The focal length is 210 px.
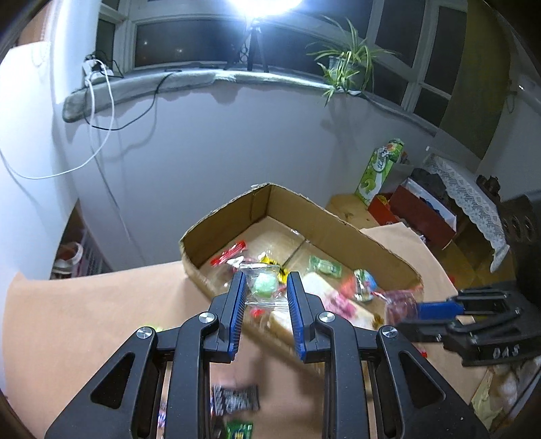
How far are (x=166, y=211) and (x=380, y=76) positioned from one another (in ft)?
6.002

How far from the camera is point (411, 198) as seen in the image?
2.101ft

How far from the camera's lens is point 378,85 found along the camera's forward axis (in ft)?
4.157

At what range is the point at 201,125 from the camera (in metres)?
0.486

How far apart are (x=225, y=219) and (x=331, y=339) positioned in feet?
0.679

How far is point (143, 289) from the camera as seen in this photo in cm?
20.9

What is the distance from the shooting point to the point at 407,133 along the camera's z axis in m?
0.728

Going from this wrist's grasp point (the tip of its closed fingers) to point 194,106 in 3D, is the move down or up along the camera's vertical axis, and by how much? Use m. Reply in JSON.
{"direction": "up", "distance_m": 0.332}

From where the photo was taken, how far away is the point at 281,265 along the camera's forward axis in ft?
0.855

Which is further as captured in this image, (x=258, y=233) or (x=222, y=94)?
(x=222, y=94)

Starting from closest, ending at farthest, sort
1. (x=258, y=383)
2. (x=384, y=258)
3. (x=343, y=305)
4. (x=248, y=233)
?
(x=258, y=383) < (x=343, y=305) < (x=384, y=258) < (x=248, y=233)

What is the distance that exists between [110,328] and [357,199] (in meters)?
0.944

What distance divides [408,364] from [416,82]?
2290 millimetres

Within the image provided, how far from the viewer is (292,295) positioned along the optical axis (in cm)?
9.6

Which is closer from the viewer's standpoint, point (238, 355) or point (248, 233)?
point (238, 355)

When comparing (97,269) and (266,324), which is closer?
(266,324)

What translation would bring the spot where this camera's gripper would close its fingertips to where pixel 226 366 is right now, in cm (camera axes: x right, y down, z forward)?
(-4.0, 10.7, 4.0)

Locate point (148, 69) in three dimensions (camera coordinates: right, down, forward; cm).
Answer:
(-66.7, -87.6, 79.0)

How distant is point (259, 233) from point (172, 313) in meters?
0.162

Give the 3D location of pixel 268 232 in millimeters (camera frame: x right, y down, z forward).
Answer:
(3, 11, 303)

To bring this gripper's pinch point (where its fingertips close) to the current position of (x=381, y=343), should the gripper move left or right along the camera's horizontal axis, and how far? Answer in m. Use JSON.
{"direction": "right", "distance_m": 0.042}

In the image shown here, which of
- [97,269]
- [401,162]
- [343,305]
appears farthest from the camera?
[401,162]

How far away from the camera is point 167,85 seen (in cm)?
37.2

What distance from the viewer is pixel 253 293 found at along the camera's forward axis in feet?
0.370

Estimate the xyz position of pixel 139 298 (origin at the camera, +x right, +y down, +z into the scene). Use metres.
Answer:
(-0.149, 0.087, 0.200)

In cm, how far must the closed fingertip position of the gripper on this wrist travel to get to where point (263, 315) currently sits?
7.9

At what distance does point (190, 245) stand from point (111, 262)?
0.757m
